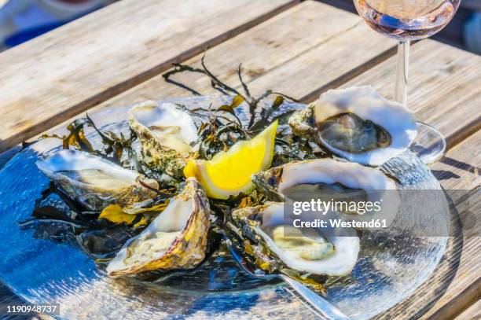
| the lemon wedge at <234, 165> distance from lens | 77.7 cm |
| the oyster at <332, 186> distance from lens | 79.0 cm |
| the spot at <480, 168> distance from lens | 89.5 cm |
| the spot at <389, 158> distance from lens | 81.7 cm |
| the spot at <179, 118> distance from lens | 85.8 cm |
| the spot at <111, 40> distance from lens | 109.7 cm |
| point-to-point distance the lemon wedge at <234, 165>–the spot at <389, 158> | 11.5 cm |
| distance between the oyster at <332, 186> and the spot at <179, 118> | 13.5 cm |
